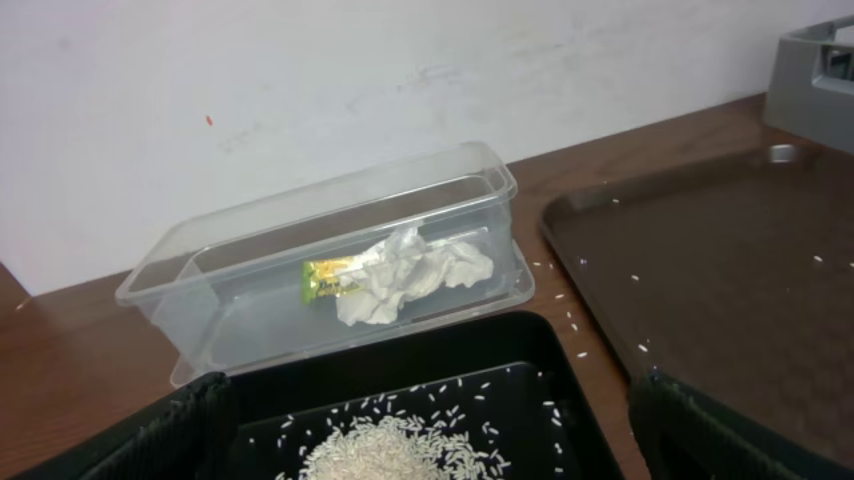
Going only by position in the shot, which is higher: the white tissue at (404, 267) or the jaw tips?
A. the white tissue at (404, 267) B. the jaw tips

A. the white tissue at (404, 267)

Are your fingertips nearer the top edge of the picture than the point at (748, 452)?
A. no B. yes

B. yes

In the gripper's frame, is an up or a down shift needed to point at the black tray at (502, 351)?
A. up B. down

B. down

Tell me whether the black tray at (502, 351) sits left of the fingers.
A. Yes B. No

B. No

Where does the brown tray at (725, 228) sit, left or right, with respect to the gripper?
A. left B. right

B. right

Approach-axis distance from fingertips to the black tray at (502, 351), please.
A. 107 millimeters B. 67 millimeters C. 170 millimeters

C. 170 millimeters

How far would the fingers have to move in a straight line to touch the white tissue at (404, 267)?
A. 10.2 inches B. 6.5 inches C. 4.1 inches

A. 10.2 inches

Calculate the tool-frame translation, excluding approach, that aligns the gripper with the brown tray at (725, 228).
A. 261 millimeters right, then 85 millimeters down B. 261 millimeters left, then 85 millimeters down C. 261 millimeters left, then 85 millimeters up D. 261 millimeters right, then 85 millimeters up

A. 261 millimeters right, then 85 millimeters down

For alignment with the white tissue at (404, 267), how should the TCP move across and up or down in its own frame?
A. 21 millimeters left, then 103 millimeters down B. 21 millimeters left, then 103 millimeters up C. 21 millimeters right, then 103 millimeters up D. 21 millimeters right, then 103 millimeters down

A. 21 millimeters left, then 103 millimeters down

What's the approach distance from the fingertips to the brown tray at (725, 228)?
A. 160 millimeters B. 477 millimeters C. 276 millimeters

C. 276 millimeters

